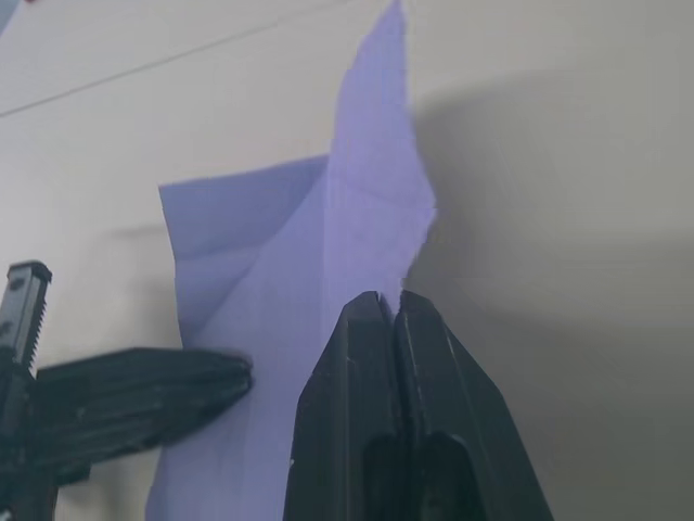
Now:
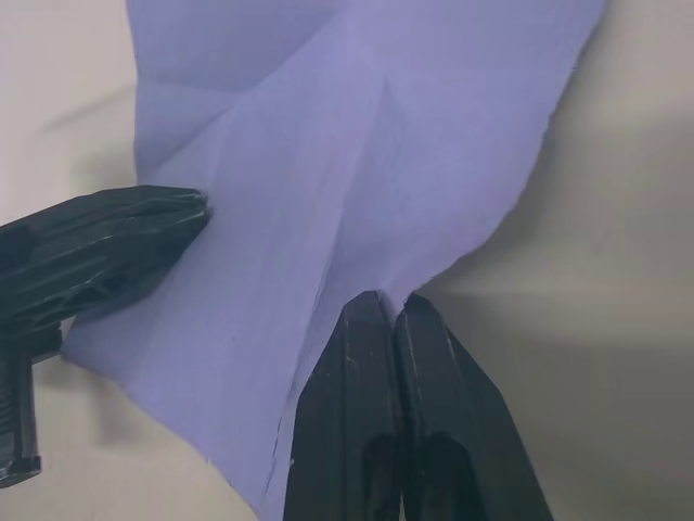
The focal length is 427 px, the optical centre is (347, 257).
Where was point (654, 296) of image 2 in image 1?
out of view
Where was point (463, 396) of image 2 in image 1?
on the gripper
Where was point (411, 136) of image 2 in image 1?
hidden
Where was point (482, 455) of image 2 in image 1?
on the gripper
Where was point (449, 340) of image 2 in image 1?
on the gripper
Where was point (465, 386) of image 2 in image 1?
on the gripper
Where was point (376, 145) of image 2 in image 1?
hidden
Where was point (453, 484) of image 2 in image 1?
on the gripper
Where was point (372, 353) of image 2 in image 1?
on the gripper
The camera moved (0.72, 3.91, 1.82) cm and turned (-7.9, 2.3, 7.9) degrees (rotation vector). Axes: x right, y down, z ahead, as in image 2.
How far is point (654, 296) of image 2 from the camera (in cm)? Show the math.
Match in image 1: out of view, so can't triangulate
Estimated depth ≈ 8.2 cm
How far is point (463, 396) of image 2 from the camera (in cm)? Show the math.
Match in image 1: it moves with the camera, so can't triangulate
Estimated depth ≈ 6.3 cm
